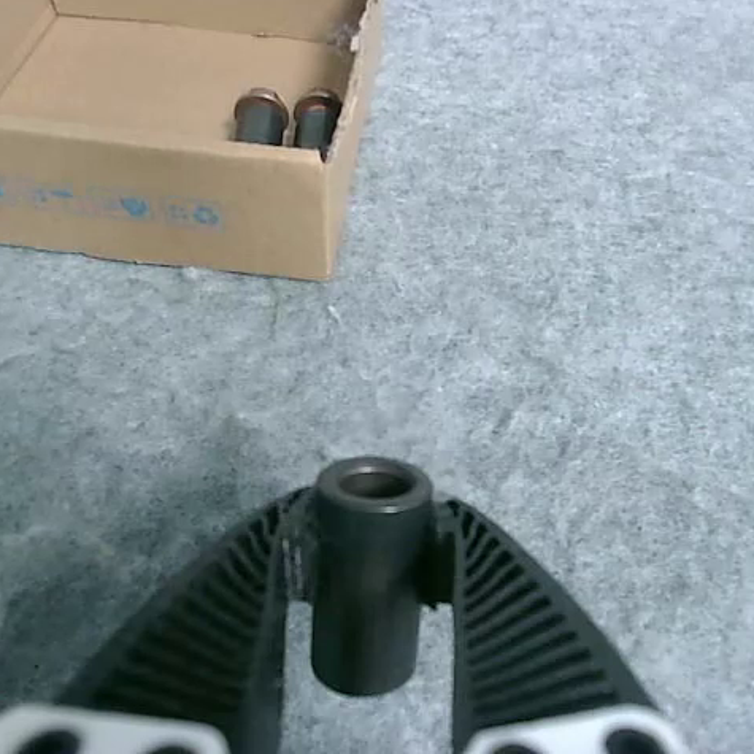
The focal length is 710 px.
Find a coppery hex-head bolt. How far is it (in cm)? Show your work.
Location: (261, 111)
Opposite edges: (235, 116), (288, 116)
Size in pixels = 288 - 235 = 53 px
Physical size: about 1.9 cm
Depth = focal length * physical size / size in pixels = 710 * 1.9 / 53 = 25.5 cm
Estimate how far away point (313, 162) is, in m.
0.204
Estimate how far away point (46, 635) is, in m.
0.172
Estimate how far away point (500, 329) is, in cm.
23.6
